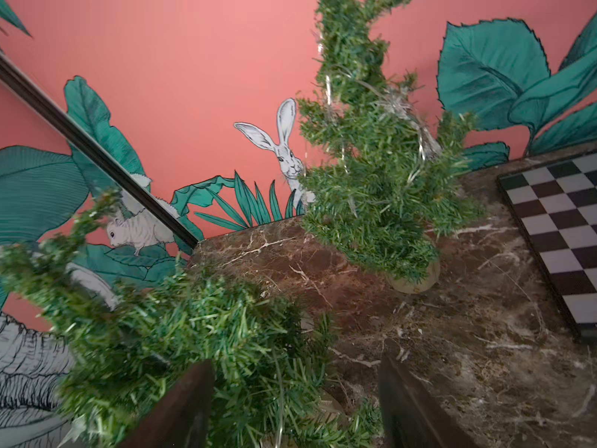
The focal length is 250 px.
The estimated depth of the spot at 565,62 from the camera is 43cm.
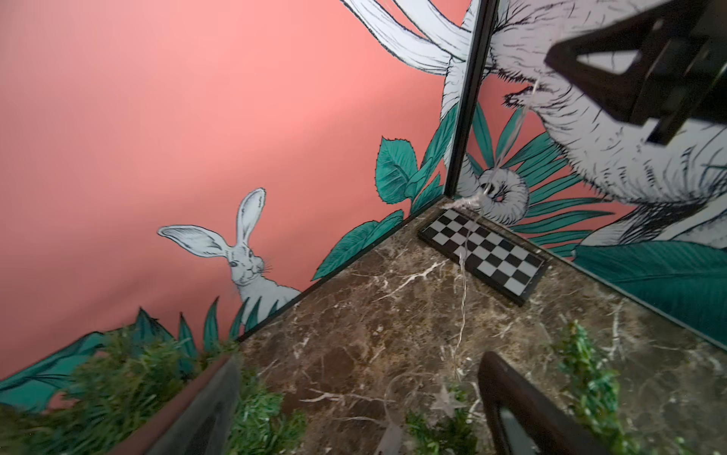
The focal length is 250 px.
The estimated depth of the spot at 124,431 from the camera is 17cm.
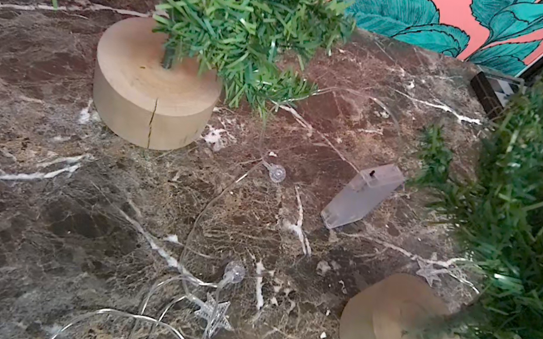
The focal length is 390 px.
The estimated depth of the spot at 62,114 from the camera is 34cm.
